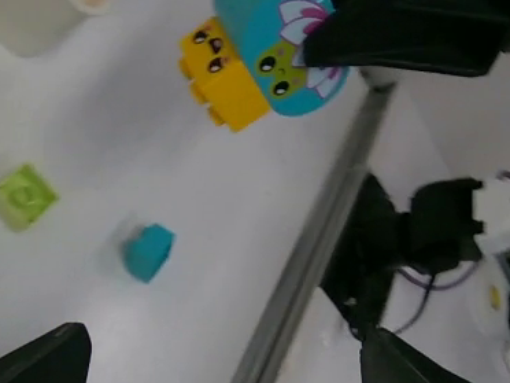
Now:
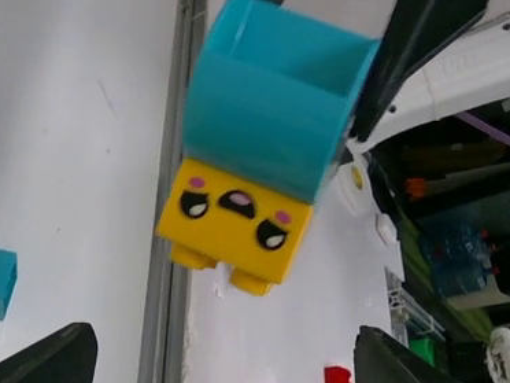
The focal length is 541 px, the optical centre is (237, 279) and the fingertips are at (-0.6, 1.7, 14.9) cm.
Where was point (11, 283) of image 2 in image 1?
[163, 257]
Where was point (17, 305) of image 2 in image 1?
[160, 280]
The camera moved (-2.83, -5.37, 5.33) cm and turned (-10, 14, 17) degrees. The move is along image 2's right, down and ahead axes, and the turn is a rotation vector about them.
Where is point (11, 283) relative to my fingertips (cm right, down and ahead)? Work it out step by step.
Match in image 1: (163, 257)
Lens distortion: small
Corrected for the turn = (163, 257) rotated by (10, -14, -17) degrees = (1, 203)
Disparity in y = 203 − 283 = -80 px
Pixels from centre = 203 − 279 = -76 px
Depth = (focal length × move down − pixels from centre × move ahead) ÷ disparity = (541 × (-5.37) − (-76) × 5.33) ÷ (-80) = (-2905.17 − (-405.08)) ÷ (-80) = -2500.09 ÷ (-80) = 31.3 cm
Right of the camera = (x − centre x) × depth ÷ focal length = (11 − 237) × 31.3 ÷ 541 = -13.1 cm
Down from the camera = (y − centre y) × depth ÷ focal length = (283 − 279) × 31.3 ÷ 541 = 0.2 cm
Offset = (right, down, depth) − fingertips = (-13.1, 0.2, 31.3) − (-0.6, 1.7, 14.9) = (-12.5, -1.5, 16.4) cm
Is that point where the fingertips would close? no
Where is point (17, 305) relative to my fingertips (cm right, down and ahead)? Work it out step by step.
Match in image 1: (160, 280)
Lens distortion: small
Corrected for the turn = (160, 280) rotated by (10, -14, -17) degrees = (7, 228)
Disparity in y = 228 − 305 = -77 px
Pixels from centre = 228 − 279 = -51 px
Depth = (focal length × move down − pixels from centre × move ahead) ÷ disparity = (541 × (-5.37) − (-51) × 5.33) ÷ (-77) = (-2905.17 − (-271.83)) ÷ (-77) = -2633.34 ÷ (-77) = 34.2 cm
Right of the camera ≈ -14.1 cm
Down from the camera ≈ 1.6 cm
Offset = (right, down, depth) − fingertips = (-14.1, 1.6, 34.2) − (-0.6, 1.7, 14.9) = (-13.5, -0.1, 19.3) cm
Is that point where the fingertips would close? no
